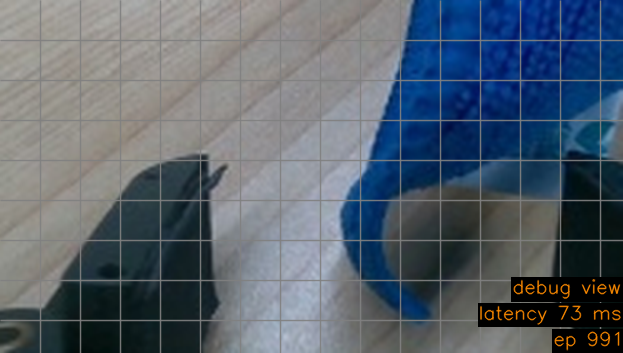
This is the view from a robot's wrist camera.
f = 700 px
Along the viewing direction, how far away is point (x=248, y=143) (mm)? 125 mm
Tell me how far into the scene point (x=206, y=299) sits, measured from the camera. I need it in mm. 102 mm
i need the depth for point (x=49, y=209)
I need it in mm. 117 mm
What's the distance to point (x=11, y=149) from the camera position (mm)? 123 mm
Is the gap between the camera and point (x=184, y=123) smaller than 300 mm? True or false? True
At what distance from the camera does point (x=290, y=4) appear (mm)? 141 mm
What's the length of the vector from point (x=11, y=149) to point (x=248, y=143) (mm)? 42 mm
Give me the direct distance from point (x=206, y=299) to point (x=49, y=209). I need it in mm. 35 mm
